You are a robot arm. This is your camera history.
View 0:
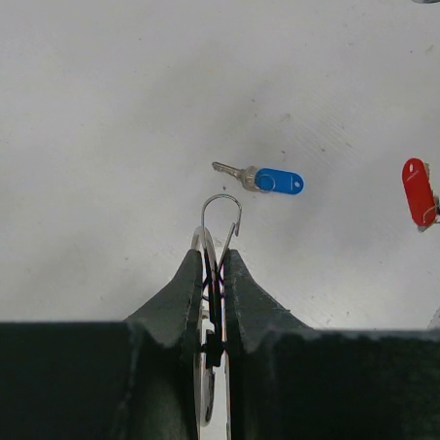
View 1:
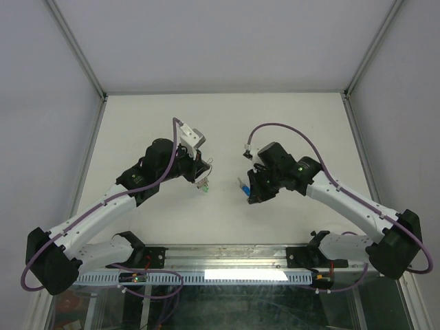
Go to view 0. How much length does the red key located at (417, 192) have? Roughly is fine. It's about 2 inches long.
